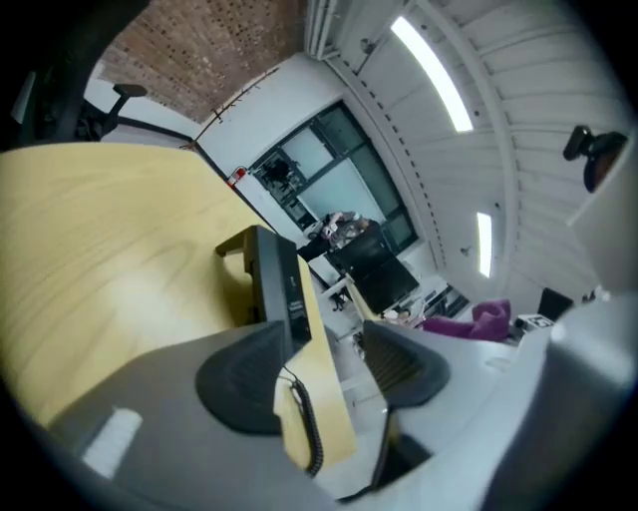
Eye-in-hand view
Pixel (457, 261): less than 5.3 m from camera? yep
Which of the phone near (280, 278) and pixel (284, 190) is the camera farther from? pixel (284, 190)
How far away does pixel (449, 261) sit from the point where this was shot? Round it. 304 cm
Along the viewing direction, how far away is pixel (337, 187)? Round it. 265 cm
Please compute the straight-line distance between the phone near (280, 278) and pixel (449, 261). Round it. 429 cm
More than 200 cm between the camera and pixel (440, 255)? yep
